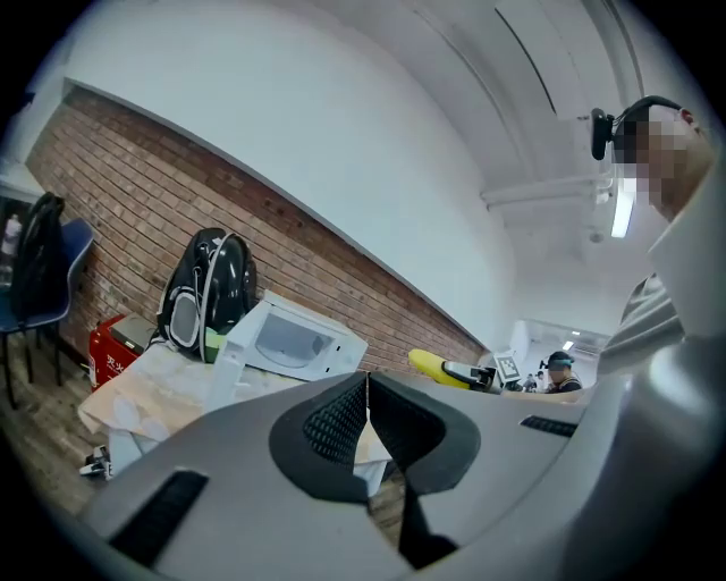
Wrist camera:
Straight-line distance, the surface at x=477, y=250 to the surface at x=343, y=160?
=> A string stretched from the surface at x=477, y=250 to the surface at x=343, y=160 would measure 144.6 cm.
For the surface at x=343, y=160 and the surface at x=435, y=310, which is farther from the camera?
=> Ranking the surface at x=343, y=160 and the surface at x=435, y=310 by depth, the farther comes out as the surface at x=435, y=310.
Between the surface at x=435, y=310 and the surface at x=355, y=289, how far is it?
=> Between the surface at x=355, y=289 and the surface at x=435, y=310, the distance is 81.6 cm.
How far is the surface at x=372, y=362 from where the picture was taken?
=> Seen from the camera, the surface at x=372, y=362 lies at a depth of 114.8 cm.
